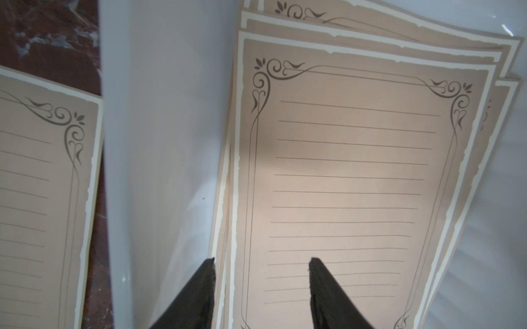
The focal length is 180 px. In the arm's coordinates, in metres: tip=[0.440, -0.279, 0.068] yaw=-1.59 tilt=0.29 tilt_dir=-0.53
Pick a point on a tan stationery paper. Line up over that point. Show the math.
Tan stationery paper: at (52, 115)
Spot straight below the gripper: (253, 220)
Offset right in the image ≈ -0.123 m
Offset up in the image ≈ 0.073 m
Image right, in the arm's axes = (cos(yaw), sin(yaw)) = (cos(-1.59), sin(-1.59)) = (-0.019, -1.000)
Image up, in the arm's axes = (-sin(yaw), cos(yaw)) = (1.000, -0.019)
Move = offset right × image right + offset up × image up = -0.123 × (-0.019, -1.000) + 0.073 × (1.000, -0.019) = (0.075, 0.122) m
Goal = tip + move = (0.440, -0.279) + (0.075, 0.122) = (0.515, -0.157) m
Length of the move = √(0.075² + 0.122²) = 0.143 m
Lined up to begin with (within 0.02 m)? 0.143 ≥ 0.02, so no
